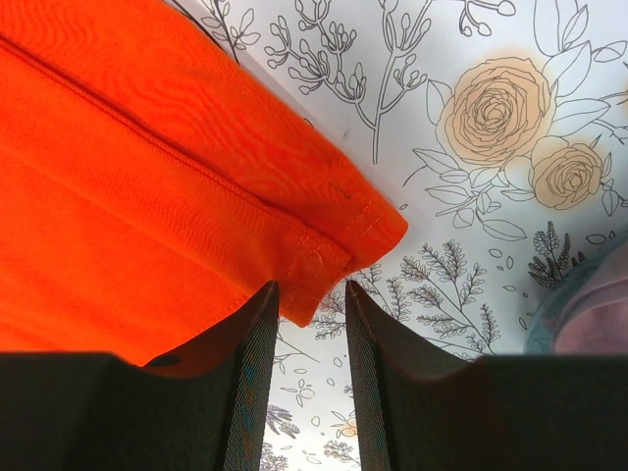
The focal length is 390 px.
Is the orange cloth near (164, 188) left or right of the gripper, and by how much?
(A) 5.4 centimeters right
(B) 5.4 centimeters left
B
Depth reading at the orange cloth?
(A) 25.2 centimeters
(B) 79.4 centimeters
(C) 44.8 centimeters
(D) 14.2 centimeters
D
